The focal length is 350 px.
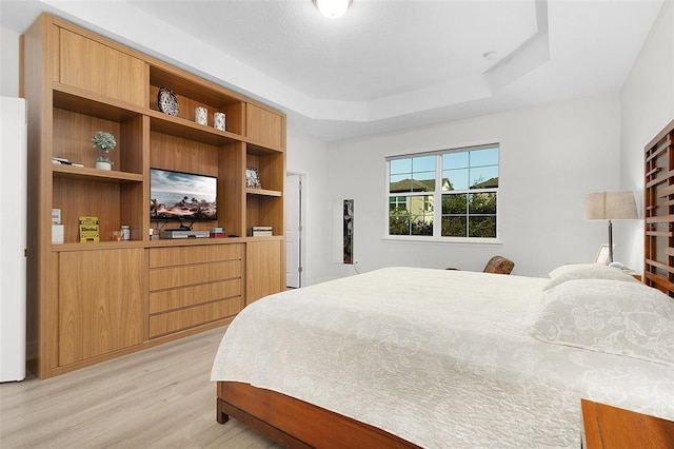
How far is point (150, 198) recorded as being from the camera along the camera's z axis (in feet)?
10.8

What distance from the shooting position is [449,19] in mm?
3045

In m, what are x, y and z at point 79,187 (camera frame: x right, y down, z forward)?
(-2.26, -0.33, 3.05)

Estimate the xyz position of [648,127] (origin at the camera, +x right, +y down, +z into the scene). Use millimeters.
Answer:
(2397, -750, 2676)

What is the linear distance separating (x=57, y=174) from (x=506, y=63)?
4.43 metres

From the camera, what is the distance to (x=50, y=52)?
8.27 feet

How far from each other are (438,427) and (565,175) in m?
4.04

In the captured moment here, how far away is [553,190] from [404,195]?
203 cm

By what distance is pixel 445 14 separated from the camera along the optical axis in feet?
9.75

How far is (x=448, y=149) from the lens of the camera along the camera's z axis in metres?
5.04

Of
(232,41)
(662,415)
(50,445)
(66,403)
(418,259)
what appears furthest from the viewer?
(418,259)

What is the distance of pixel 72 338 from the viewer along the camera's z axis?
260 cm

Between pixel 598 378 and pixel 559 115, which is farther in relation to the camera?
pixel 559 115

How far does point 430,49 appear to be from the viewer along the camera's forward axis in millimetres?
3562

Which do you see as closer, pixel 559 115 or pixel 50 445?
pixel 50 445

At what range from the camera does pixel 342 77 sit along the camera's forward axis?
14.0 feet

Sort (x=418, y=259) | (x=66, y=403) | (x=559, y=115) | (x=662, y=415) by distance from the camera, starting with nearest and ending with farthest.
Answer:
(x=662, y=415) < (x=66, y=403) < (x=559, y=115) < (x=418, y=259)

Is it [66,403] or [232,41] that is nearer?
[66,403]

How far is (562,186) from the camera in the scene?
13.8 feet

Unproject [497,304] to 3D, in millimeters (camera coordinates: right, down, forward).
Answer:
(849, 420, 1836)

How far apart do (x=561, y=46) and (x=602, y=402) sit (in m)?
3.01

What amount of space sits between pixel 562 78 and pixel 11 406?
521cm

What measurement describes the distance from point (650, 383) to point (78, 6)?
12.6 feet
